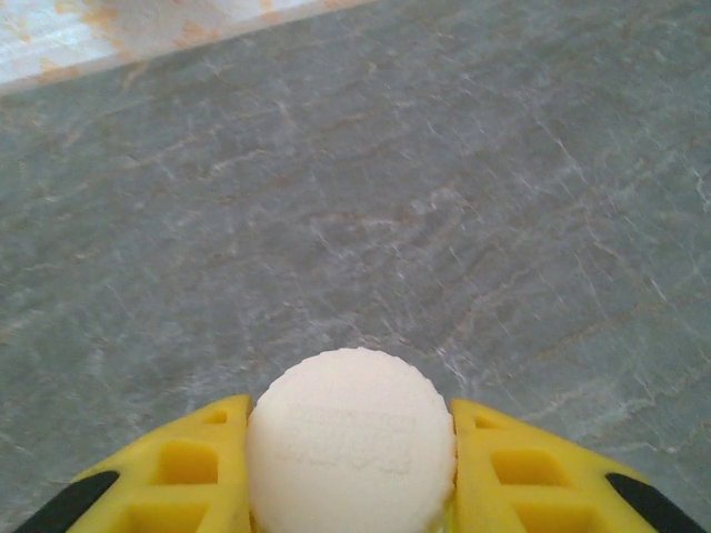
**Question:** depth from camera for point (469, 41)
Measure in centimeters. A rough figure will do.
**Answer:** 29 cm

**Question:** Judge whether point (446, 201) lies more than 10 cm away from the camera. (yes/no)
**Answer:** yes

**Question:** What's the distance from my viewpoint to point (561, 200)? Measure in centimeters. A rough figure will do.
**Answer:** 21 cm

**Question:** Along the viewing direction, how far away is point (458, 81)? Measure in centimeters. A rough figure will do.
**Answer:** 27 cm

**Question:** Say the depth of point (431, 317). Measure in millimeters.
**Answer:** 193 mm

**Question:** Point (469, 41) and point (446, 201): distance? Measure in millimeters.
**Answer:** 139 mm

